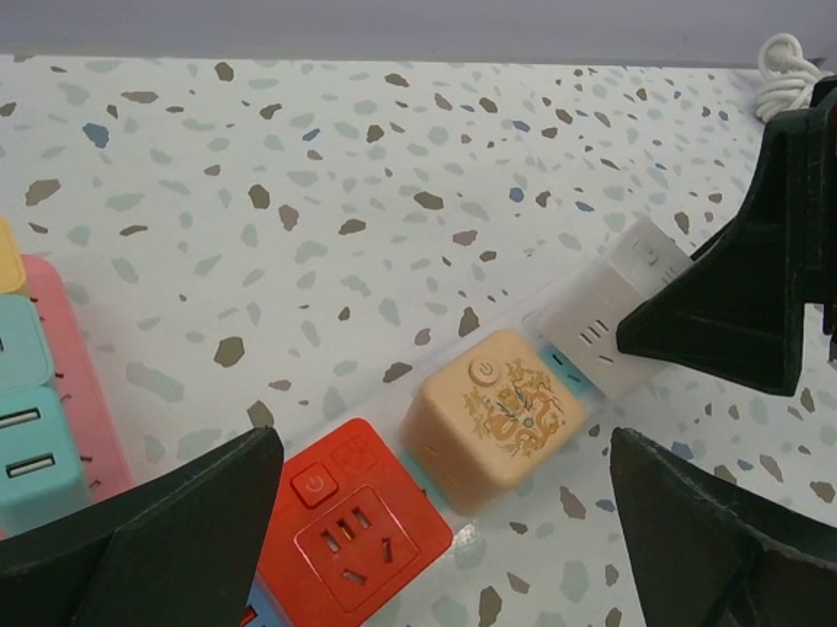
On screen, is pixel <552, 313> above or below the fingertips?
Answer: Above
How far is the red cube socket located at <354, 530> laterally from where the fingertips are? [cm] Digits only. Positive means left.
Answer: 3.3
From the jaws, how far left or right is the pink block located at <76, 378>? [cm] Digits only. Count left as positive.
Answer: 16.6
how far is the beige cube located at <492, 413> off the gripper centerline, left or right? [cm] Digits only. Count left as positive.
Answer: -1.6
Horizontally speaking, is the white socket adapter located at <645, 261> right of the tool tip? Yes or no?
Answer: Yes
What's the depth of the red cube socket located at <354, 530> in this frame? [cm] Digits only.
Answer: 19.2
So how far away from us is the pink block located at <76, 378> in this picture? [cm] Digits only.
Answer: 24.5
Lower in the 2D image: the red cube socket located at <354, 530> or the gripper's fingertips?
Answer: The red cube socket located at <354, 530>
